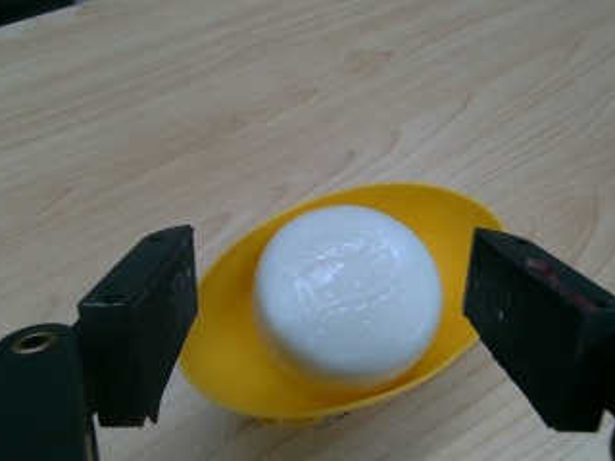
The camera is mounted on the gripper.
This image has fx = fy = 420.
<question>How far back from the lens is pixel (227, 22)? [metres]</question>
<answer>Roughly 0.313 metres</answer>
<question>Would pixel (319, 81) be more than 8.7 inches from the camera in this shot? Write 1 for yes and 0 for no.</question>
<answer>1</answer>
